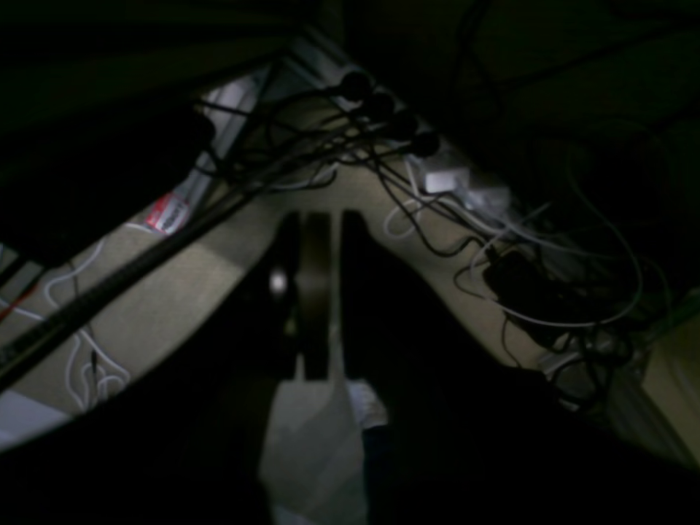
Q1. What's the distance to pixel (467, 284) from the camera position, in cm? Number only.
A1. 78.0

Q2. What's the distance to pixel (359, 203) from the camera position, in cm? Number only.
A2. 71.1

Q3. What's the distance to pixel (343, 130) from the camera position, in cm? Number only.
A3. 65.4

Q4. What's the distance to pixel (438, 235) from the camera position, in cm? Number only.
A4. 73.7

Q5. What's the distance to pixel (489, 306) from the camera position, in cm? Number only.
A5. 79.9

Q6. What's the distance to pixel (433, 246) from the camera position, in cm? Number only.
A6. 74.6

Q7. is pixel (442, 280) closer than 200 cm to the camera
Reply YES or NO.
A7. YES

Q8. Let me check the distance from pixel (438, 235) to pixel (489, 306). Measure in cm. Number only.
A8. 18.8

